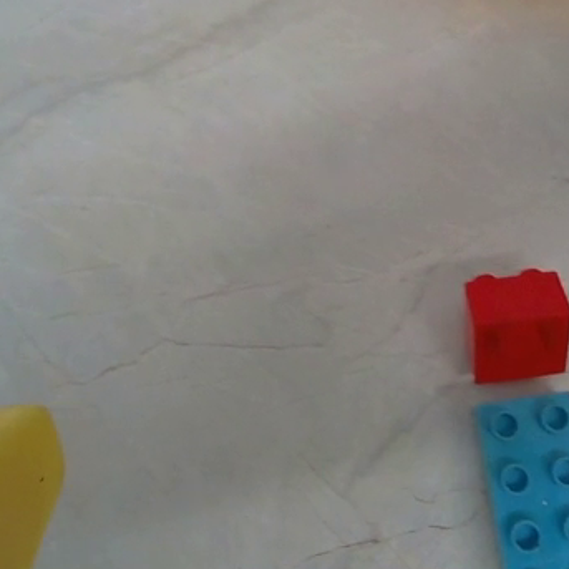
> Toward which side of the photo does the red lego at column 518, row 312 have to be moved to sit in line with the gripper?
left
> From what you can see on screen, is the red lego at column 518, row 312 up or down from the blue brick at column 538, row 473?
up
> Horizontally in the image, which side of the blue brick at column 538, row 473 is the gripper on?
left
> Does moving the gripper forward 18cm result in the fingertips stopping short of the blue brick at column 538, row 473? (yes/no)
no
